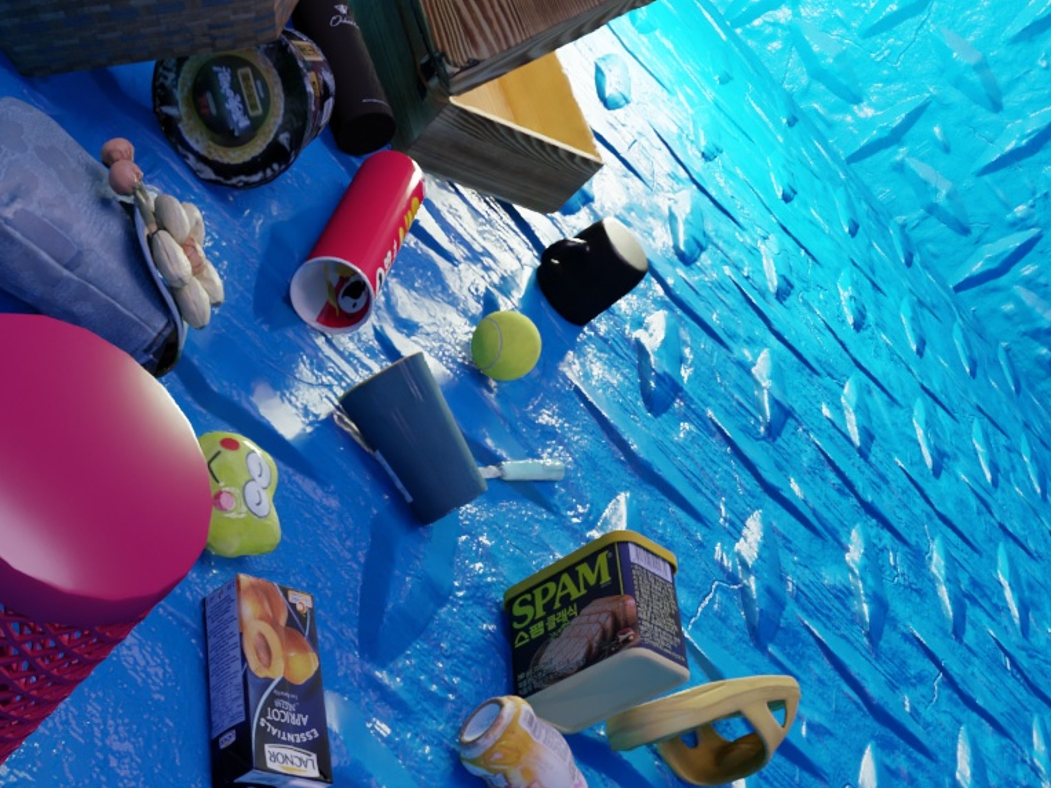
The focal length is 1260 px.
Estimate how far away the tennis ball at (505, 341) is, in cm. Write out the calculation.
Opposite edges: (470, 346), (542, 346)
Actual span across the line of sight ~ 6.7 cm
Apparent span = 542 - 470 = 72 px
Distance = focal length * actual span / apparent span = 1260 * 6.7 / 72 = 117.2 cm
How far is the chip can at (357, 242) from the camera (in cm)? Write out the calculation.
Opposite edges: (412, 159), (311, 327)
Actual span across the line of sight ~ 17.1 cm
Apparent span = sqrt((412 - 311)**2 + (327 - 159)**2) = 196 px
Distance = focal length * actual span / apparent span = 1260 * 17.1 / 196 = 109.9 cm
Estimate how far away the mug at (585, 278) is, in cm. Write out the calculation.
Opposite edges: (547, 301), (634, 235)
Actual span across the line of sight ~ 11.7 cm
Apparent span = sqrt((634 - 547)**2 + (301 - 235)**2) = 109 px
Distance = focal length * actual span / apparent span = 1260 * 11.7 / 109 = 135.2 cm
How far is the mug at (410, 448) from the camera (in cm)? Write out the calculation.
Opposite edges: (375, 373), (452, 511)
Actual span across the line of sight ~ 12.4 cm
Apparent span = sqrt((452 - 375)**2 + (511 - 373)**2) = 158 px
Distance = focal length * actual span / apparent span = 1260 * 12.4 / 158 = 98.9 cm
